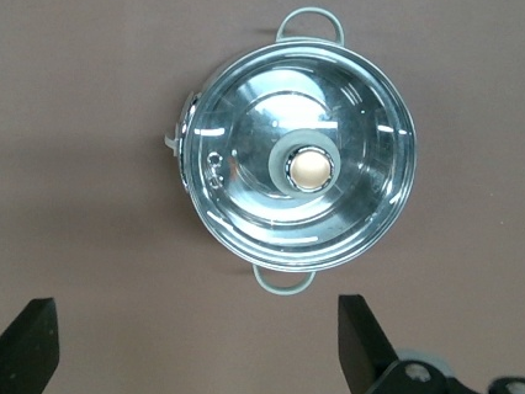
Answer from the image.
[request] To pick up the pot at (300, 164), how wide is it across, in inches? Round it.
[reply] 10 in
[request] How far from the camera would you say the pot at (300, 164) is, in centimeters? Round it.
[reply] 45 cm
